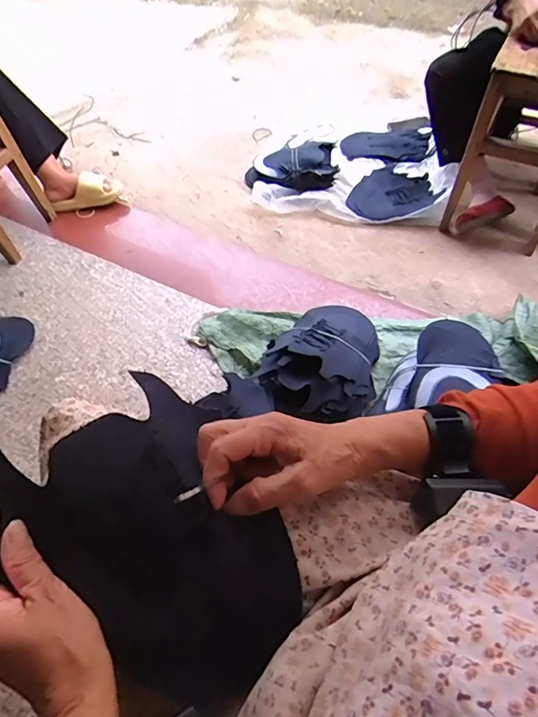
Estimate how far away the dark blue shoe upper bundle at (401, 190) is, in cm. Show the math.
Endpoints: (349, 209), (428, 172)
True size ≈ 27.6 cm
Size in the image = √((428 - 349)² + (209 - 172)²) = 87 px
Focal length ≈ 450 px
Depth = focal length · true size / size in the image = 450 · 27.6 / 87 = 142.8 cm
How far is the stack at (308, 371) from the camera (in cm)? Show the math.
Endpoints: (252, 376), (372, 376)
True size ≈ 25.3 cm
Size in the image = 372 - 252 = 120 px
Depth = focal length · true size / size in the image = 450 · 25.3 / 120 = 94.9 cm
